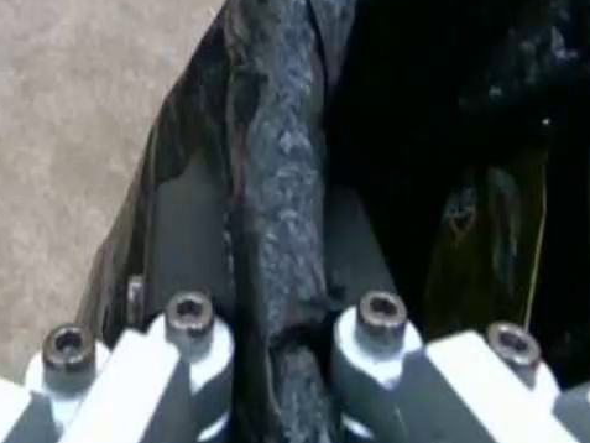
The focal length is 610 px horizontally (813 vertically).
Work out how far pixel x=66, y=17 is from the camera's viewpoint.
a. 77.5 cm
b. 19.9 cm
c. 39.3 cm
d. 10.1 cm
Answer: a.
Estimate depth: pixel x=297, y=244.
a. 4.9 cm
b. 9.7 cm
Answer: b.
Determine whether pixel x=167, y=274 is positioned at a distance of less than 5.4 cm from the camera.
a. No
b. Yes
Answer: a.
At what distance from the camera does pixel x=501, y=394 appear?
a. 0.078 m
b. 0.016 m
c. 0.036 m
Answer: a.
